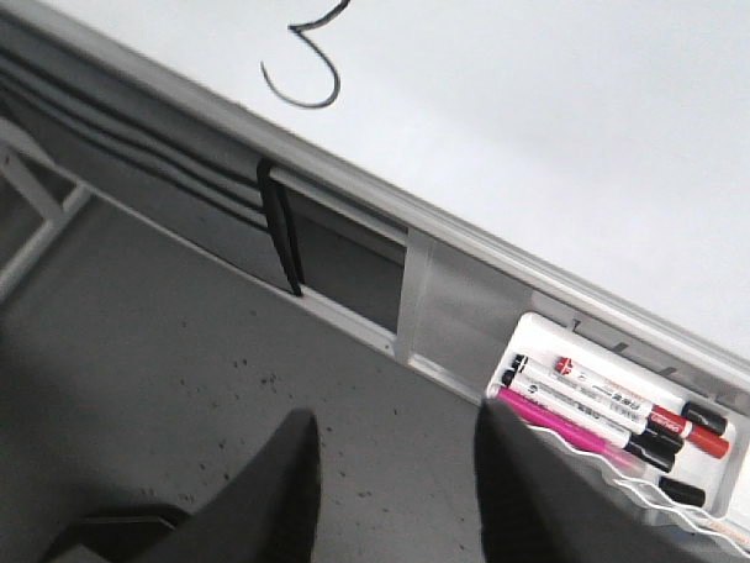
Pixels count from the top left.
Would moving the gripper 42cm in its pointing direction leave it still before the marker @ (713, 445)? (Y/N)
N.
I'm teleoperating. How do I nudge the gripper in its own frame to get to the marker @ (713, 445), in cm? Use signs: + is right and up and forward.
[24.8, -21.4, 29.8]
